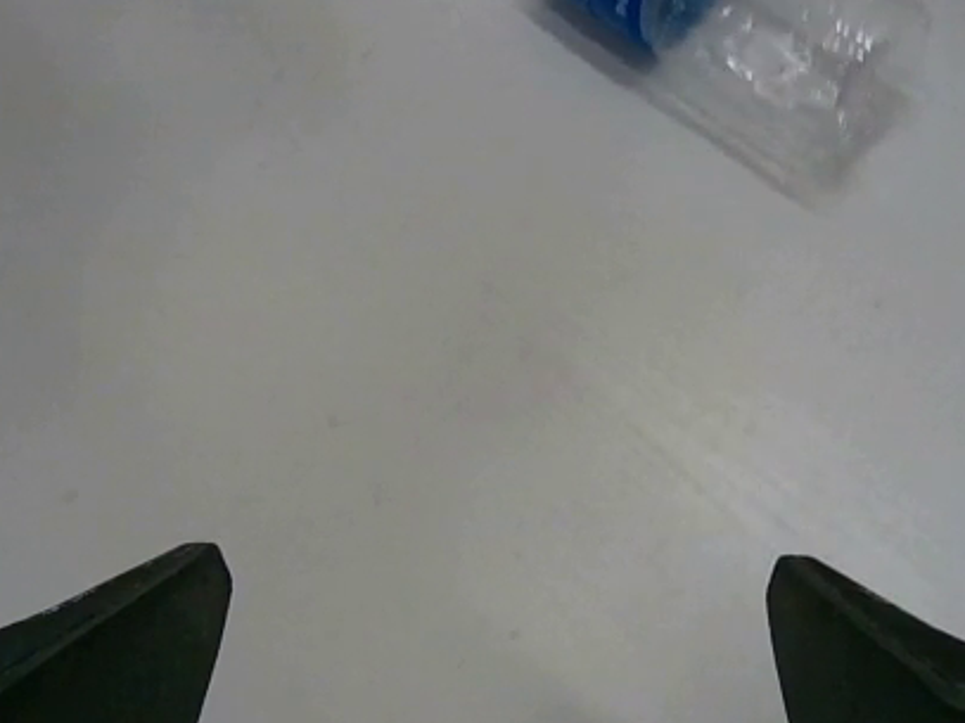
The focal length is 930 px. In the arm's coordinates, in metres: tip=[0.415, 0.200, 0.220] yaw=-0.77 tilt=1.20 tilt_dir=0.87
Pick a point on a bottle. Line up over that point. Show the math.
Bottle: pixel (778, 50)
Going straight down, the gripper lands at: (607, 684)
Error right in the picture ≈ 0.077 m
Error up in the picture ≈ 0.260 m
Picture right, in the arm's axes = (cos(yaw), sin(yaw)) = (cos(-0.77), sin(-0.77)) = (0.718, -0.696)
Picture up, in the arm's axes = (-sin(yaw), cos(yaw)) = (0.696, 0.718)
Move = error right × picture right + error up × picture up = 0.077 × (0.718, -0.696) + 0.260 × (0.696, 0.718) = (0.236, 0.133) m
Target = tip + move = (0.415, 0.200) + (0.236, 0.133) = (0.651, 0.333) m
Distance to move = √(0.236² + 0.133²) = 0.271 m
Already lined up (within 0.02 m)? 0.271 ≥ 0.02, so no
